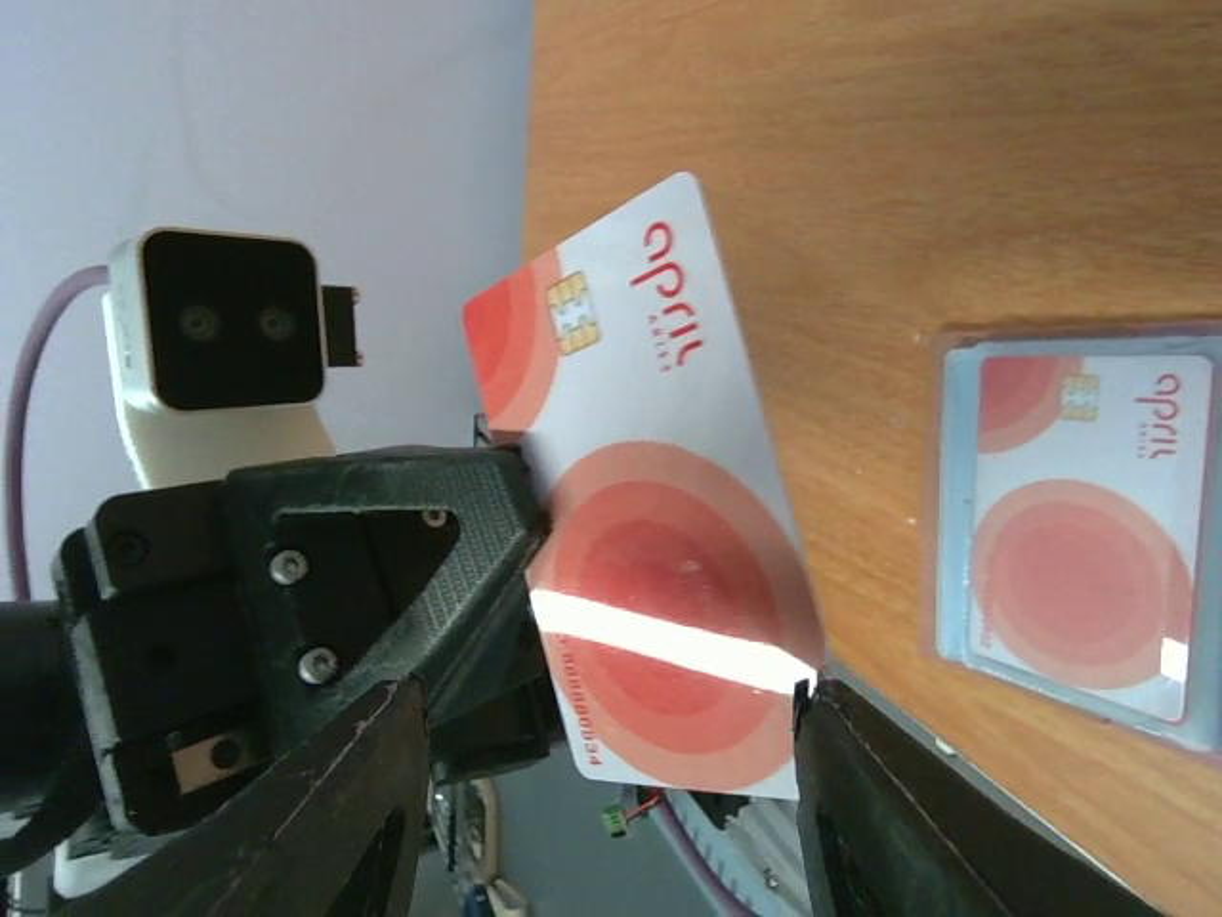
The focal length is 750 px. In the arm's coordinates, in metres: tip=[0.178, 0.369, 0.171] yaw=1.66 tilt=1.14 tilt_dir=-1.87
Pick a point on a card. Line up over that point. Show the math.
Card: at (673, 600)
Going straight down, the gripper lands at: (728, 693)
Gap right in the image ≈ -0.008 m
Gap up in the image ≈ 0.012 m
Image right, in the arm's axes = (cos(yaw), sin(yaw)) = (cos(1.66), sin(1.66)) = (-0.089, 0.996)
Image up, in the arm's axes = (-sin(yaw), cos(yaw)) = (-0.996, -0.089)
Move = gap right × image right + gap up × image up = -0.008 × (-0.089, 0.996) + 0.012 × (-0.996, -0.089) = (-0.011, -0.009) m
Goal = tip + move = (0.178, 0.369) + (-0.011, -0.009) = (0.167, 0.360) m
Distance to move = √((-0.011)² + (-0.009)²) = 0.014 m
Already lined up (within 0.02 m)? 0.014 < 0.02, so yes
